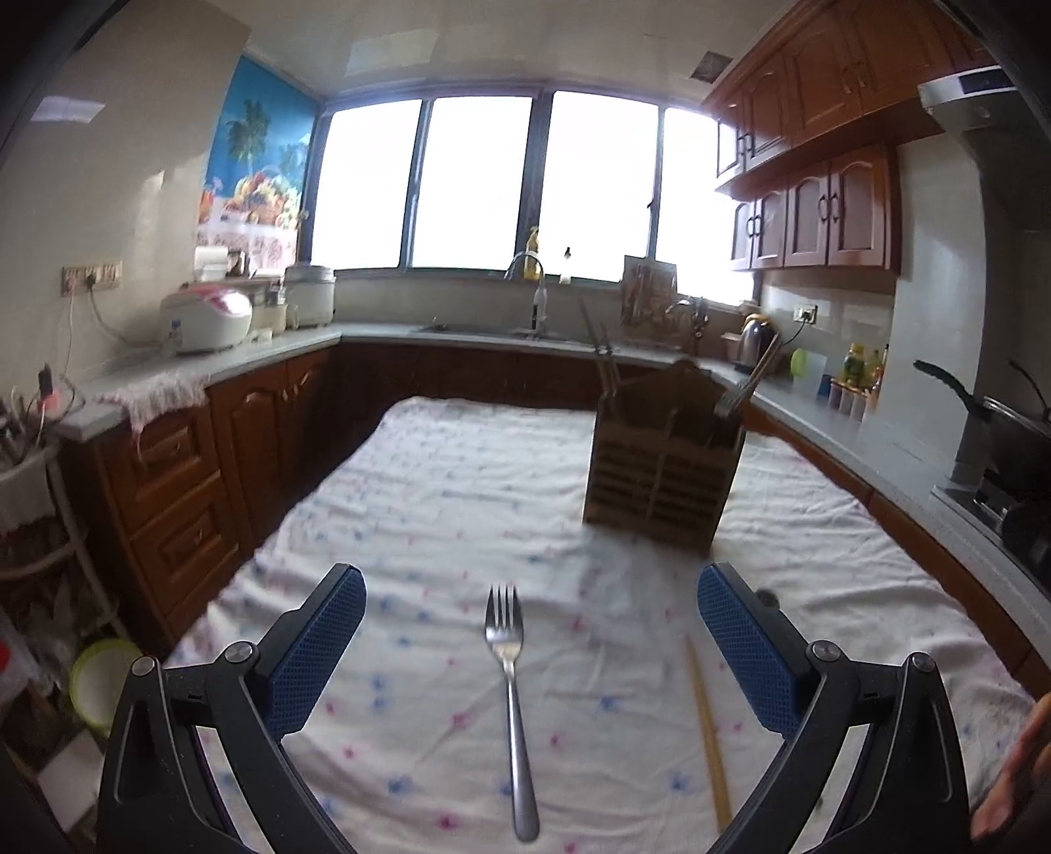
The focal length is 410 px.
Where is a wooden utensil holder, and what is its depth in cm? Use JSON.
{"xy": [664, 460], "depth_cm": 37.6}
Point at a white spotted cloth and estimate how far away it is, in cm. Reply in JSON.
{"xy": [460, 500], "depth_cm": 45.0}
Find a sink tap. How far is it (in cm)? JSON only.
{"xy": [540, 292], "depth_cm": 172.9}
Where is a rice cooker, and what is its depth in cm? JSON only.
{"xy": [207, 322], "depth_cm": 90.7}
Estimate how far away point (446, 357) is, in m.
1.424
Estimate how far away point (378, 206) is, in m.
1.874
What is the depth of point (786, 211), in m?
1.164
